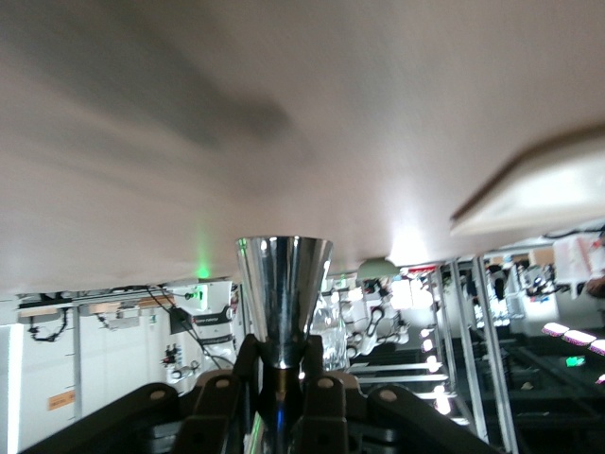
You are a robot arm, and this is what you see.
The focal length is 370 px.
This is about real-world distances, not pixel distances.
Q: how far away is pixel 363,126 from pixel 251,58
A: 2.4 inches
Q: If I'm looking through this camera, how far away is pixel 320,149?
A: 6.4 inches
Q: Pixel 547,94 and pixel 235,145: distance?
A: 4.6 inches
